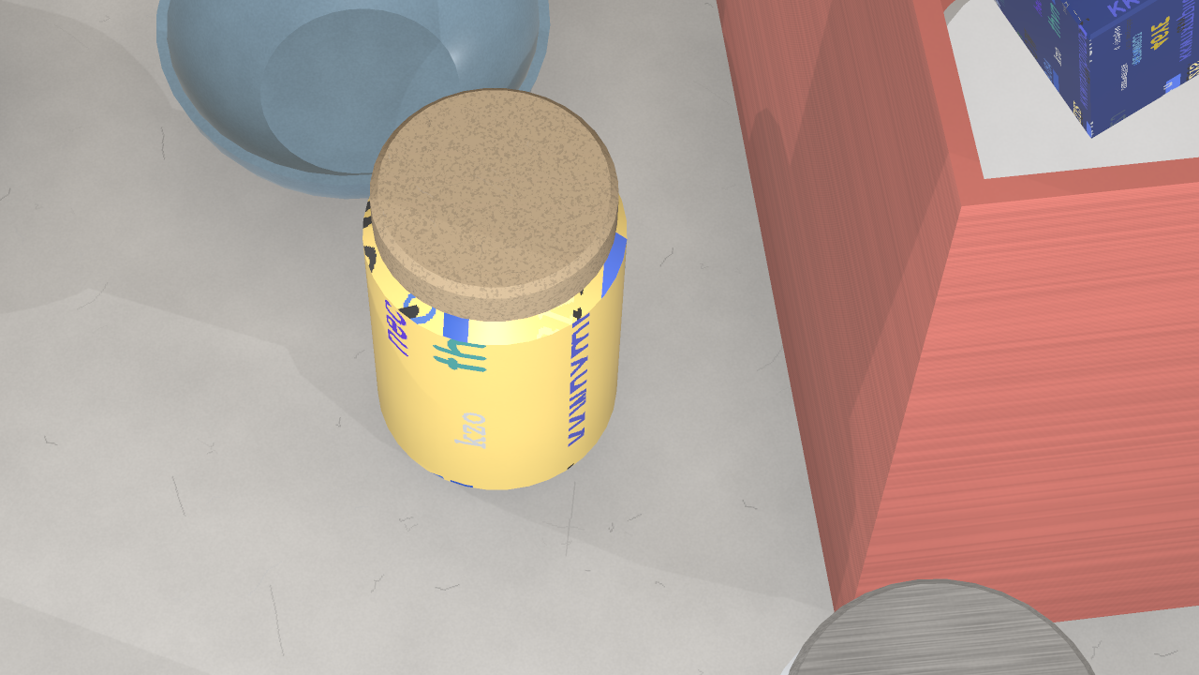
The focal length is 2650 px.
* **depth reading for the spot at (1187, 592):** 70 centimeters
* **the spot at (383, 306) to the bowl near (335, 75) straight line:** 14 centimeters
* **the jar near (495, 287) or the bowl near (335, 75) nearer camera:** The jar
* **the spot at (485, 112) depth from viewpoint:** 66 centimeters
